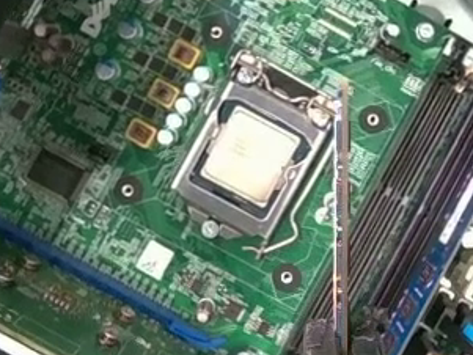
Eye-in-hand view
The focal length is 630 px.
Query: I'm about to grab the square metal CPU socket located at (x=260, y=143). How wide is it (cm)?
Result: 4.6 cm
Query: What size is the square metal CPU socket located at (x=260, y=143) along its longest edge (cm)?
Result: Best guess, 6.7 cm.
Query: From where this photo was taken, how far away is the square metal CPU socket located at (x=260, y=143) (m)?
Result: That's 0.256 m.
